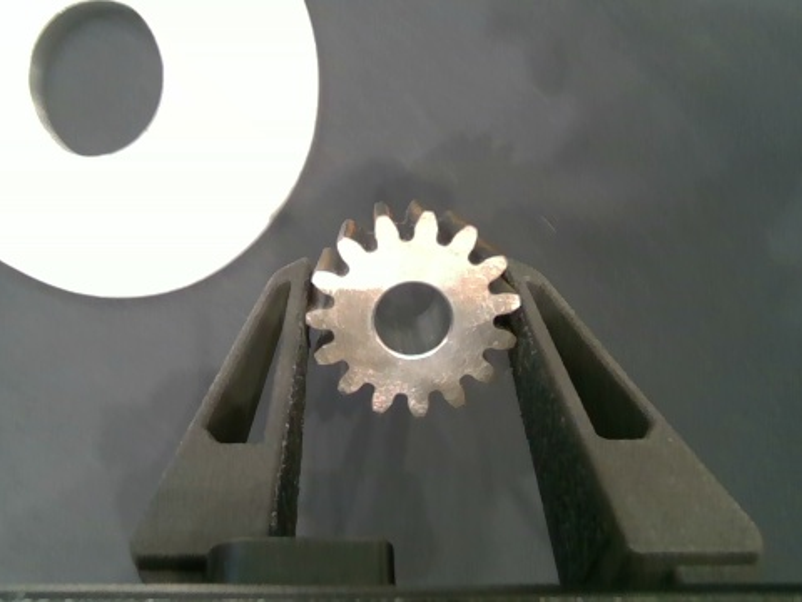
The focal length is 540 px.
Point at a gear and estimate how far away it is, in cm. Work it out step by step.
Position in the image: (370, 266)
Opposite edges: (314, 272), (495, 349)
Size in pixels = √((495 − 314)² + (349 − 272)²) = 197 px
True size ≈ 3.8 cm
Depth = focal length × true size / size in pixels = 540 × 3.8 / 197 = 10.4 cm
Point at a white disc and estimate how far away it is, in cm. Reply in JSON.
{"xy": [117, 224], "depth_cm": 17.5}
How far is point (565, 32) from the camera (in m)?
0.17
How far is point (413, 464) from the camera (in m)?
0.19
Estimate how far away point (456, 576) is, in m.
0.20
